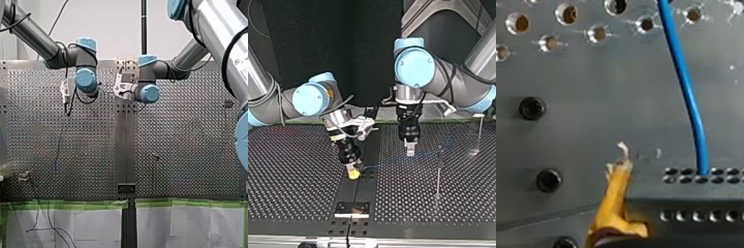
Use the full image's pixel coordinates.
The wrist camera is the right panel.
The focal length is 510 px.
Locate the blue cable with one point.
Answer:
(678,49)

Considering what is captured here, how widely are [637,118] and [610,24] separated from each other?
40mm

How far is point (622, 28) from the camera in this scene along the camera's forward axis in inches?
8.37

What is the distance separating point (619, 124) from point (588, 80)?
0.073ft

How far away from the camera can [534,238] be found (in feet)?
0.741

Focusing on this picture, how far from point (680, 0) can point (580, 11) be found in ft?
0.135

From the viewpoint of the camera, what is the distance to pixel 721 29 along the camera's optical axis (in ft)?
0.684

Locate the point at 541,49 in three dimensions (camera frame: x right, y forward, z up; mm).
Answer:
(-32, 217, 30)

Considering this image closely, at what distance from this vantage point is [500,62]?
21.9 centimetres

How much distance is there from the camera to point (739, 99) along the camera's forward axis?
0.211 m

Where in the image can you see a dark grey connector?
(717,194)

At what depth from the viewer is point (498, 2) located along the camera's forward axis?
0.711ft

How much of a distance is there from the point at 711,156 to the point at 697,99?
0.025 meters

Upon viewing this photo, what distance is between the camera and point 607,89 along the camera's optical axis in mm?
216

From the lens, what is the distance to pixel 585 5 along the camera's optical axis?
0.700 feet

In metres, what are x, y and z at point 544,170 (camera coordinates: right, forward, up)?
(-0.031, 0.221, -0.019)
